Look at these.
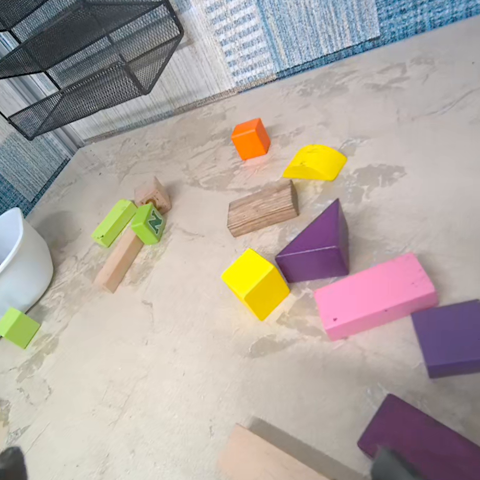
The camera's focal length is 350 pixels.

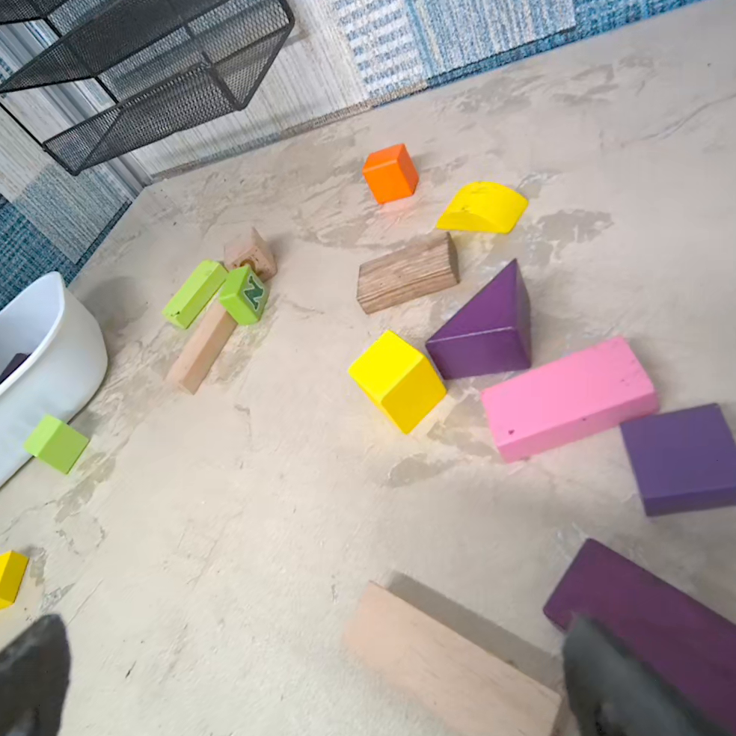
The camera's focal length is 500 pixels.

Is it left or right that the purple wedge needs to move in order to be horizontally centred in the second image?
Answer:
left
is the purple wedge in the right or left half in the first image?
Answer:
right
